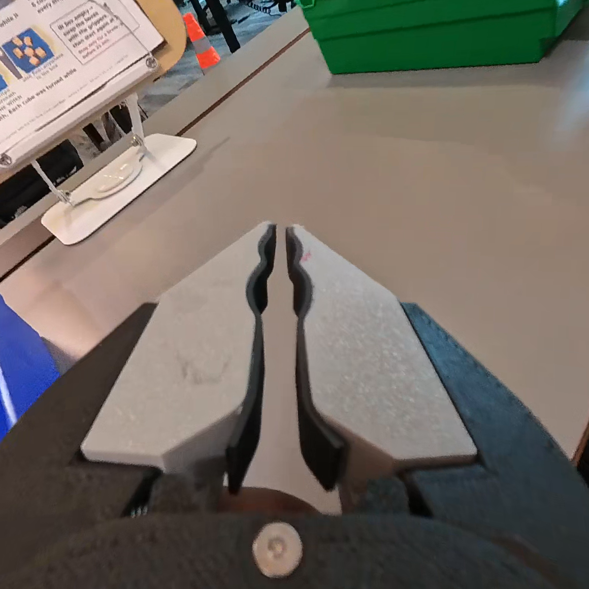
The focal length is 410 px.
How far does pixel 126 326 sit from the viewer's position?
88mm

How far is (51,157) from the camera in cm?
181.4

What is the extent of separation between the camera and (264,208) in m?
0.397

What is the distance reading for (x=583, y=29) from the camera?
39.3 centimetres

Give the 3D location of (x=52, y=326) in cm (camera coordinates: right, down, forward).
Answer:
(-24.2, 2.8, 40.0)

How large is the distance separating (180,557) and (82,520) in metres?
0.017

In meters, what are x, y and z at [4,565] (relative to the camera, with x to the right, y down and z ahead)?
(-0.037, 0.033, 0.053)

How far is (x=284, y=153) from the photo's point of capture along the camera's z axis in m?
0.453

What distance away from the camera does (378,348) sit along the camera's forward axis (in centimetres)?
8.6

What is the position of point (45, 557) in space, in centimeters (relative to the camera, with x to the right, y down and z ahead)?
(-3.0, 3.1, 5.1)

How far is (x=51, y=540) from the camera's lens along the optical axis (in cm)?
5.6

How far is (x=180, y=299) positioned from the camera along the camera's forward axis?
0.096 metres

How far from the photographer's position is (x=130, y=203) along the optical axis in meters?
0.517
